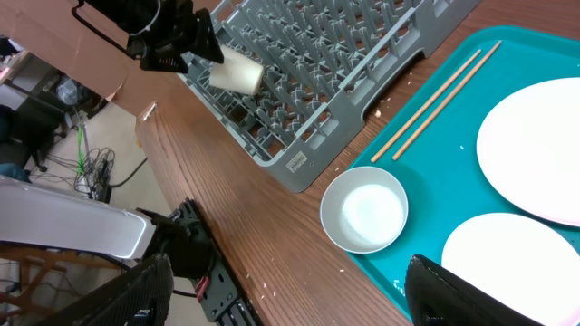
1. Suppose the large white plate at pixel (528, 137) gets nudged to the right in the picture; would it end up more centred?
no
2. Which side of centre, left or right, is the only one the part of the teal tray at pixel (451, 195) is absent from?
left
